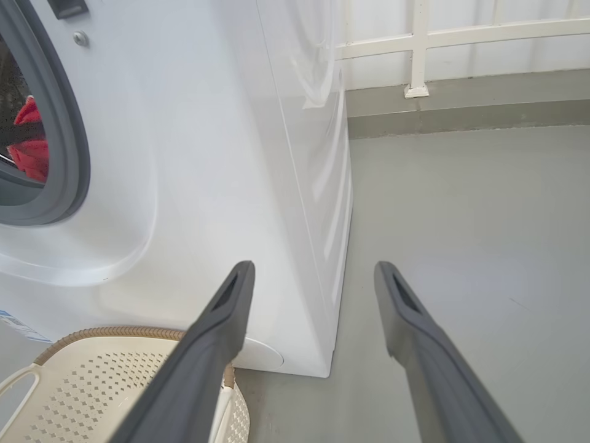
- What's the as-the-crow-flies distance from pixel [172, 113] to pixel [268, 243]?
[A] 7.3 cm
[B] 25.9 cm
[C] 17.0 cm
[D] 11.1 cm
- D
- Guess how far pixel [192, 368] is from the lens.
[A] 2.0 cm
[B] 6.6 cm
[C] 3.6 cm
- B
- depth of pixel [119, 175]
[A] 41.7 cm
[B] 69.9 cm
[C] 24.9 cm
- C
- From the camera, how far is the white rail at [415, 49]?
[A] 15.6 cm
[B] 51.1 cm
[C] 92.5 cm
[D] 28.2 cm
- C
- Work out whether the low curb at [495, 111] or pixel [268, 243] is the more distant one.
[A] the low curb at [495, 111]
[B] pixel [268, 243]
- A
- What distance separates pixel [227, 312] from the camera?
[A] 8.4 cm
[B] 4.0 cm
[C] 17.3 cm
[D] 1.9 cm
- A
- distance camera pixel [539, 181]
[A] 67.3 cm
[B] 36.9 cm
- A
